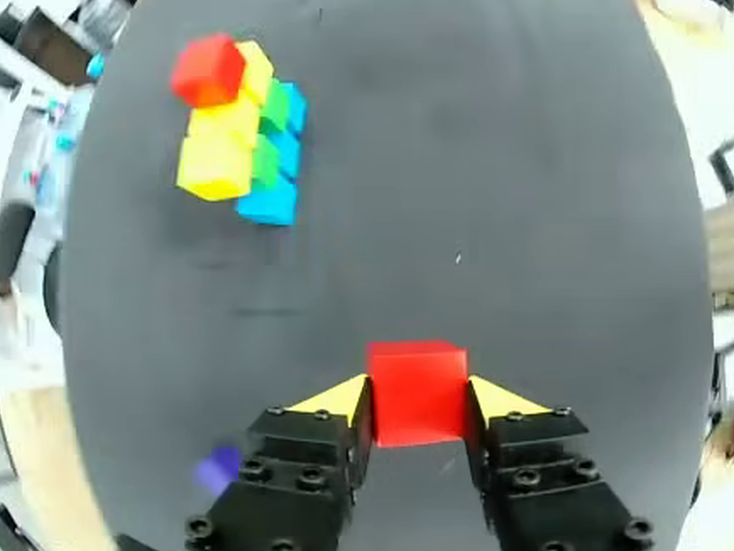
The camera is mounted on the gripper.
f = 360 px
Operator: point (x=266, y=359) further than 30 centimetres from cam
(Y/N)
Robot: N
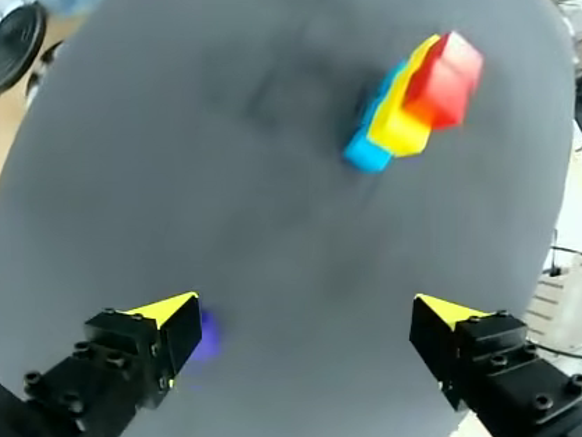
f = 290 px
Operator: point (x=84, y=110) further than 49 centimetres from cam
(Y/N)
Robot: N
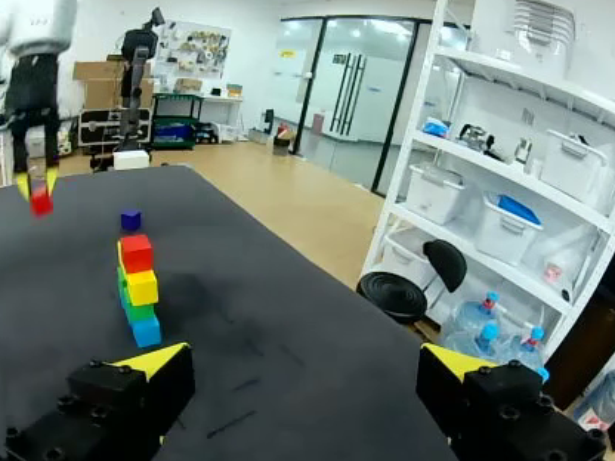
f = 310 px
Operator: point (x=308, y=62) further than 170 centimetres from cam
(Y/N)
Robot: Y
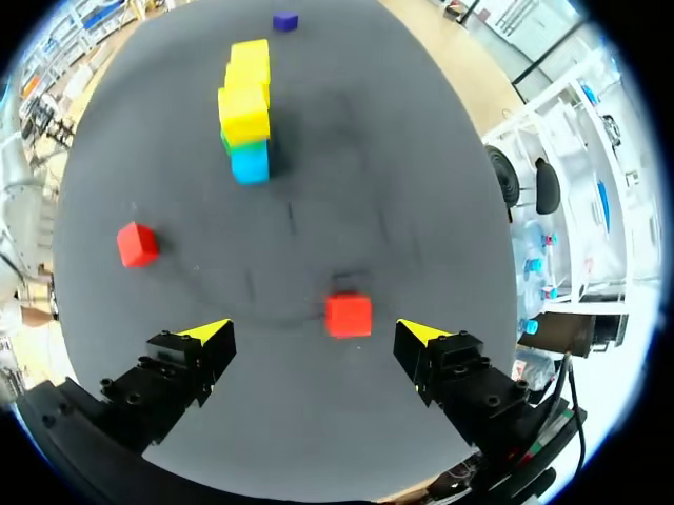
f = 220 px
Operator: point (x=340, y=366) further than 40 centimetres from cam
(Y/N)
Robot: N
